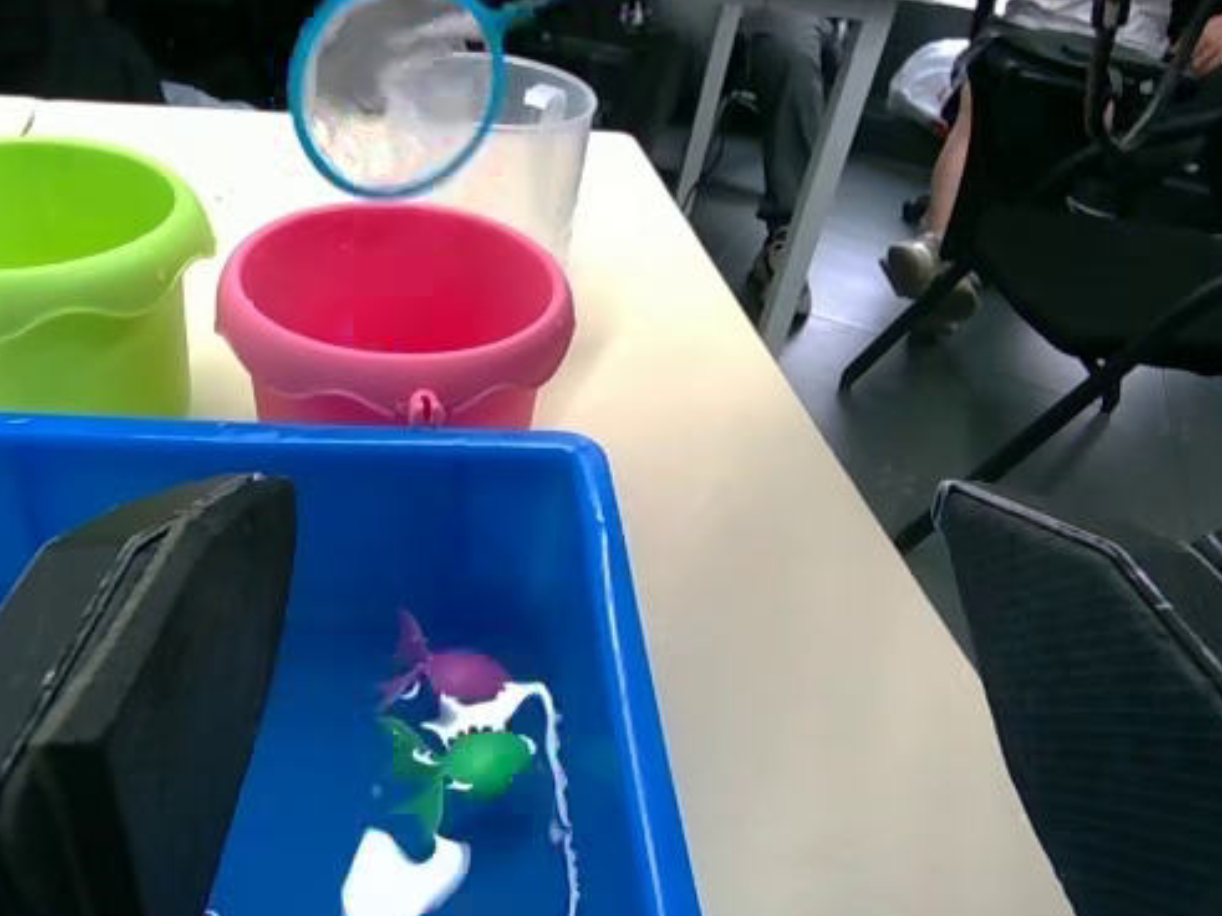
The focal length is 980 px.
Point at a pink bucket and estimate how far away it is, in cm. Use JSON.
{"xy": [401, 312], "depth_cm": 34.7}
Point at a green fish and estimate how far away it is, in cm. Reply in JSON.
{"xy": [484, 760], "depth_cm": 23.4}
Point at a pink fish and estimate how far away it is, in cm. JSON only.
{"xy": [469, 678], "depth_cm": 25.5}
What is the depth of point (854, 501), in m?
0.391
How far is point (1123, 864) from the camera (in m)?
0.068
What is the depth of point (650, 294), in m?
0.507
